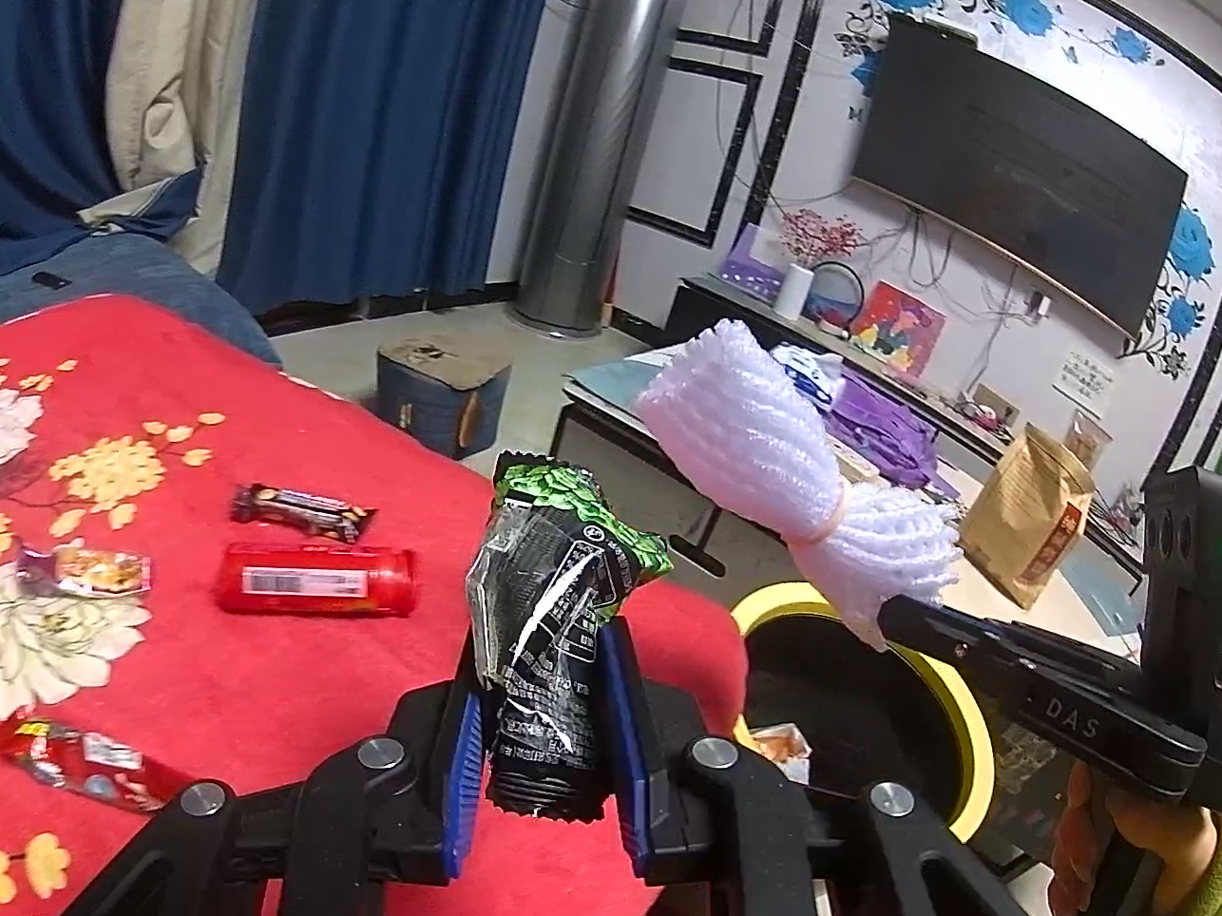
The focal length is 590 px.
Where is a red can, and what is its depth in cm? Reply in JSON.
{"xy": [257, 576], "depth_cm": 24.3}
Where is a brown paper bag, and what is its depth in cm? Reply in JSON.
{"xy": [1028, 516], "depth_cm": 66.6}
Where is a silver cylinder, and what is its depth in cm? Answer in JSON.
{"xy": [633, 19], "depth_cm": 166.0}
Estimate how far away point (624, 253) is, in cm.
245.8
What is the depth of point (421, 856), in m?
0.061
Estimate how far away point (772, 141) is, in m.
1.861
